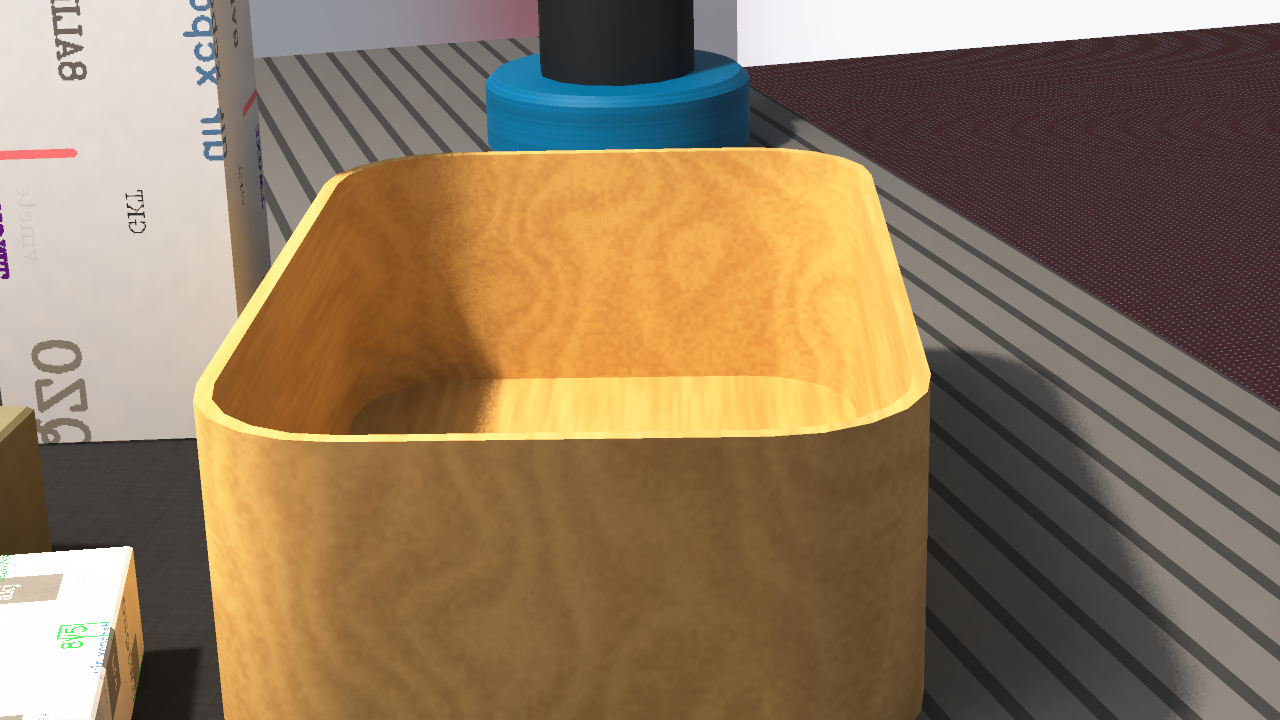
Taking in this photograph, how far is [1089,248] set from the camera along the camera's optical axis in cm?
380.1

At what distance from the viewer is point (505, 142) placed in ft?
3.10

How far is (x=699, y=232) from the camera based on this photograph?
0.66 meters

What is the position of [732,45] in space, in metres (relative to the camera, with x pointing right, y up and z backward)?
(0.116, 0.396, -2.726)

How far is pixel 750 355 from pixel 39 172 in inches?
8.62

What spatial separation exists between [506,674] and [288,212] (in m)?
0.47

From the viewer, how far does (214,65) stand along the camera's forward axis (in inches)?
23.83

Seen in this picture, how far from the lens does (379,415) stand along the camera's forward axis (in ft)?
2.13

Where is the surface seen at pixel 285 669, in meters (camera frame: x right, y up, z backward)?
(-0.074, -0.065, -0.452)

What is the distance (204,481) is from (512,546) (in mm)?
70

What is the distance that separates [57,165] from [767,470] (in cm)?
27.4

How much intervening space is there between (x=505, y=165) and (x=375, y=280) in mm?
52

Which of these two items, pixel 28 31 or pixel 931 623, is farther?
pixel 28 31

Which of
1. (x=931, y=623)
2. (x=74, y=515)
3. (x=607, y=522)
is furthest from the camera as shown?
(x=74, y=515)

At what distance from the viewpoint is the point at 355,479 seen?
0.43 m

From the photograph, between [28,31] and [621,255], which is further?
[621,255]

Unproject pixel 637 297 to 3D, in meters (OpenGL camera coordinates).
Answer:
(-0.001, 0.019, -0.667)

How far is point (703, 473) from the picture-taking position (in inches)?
16.99

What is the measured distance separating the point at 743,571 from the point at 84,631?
0.14 meters

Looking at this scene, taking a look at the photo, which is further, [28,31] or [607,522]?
[28,31]

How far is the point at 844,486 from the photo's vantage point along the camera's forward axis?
1.430ft

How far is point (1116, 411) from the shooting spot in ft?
2.12

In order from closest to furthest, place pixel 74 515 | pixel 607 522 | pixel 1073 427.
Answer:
pixel 607 522 < pixel 74 515 < pixel 1073 427
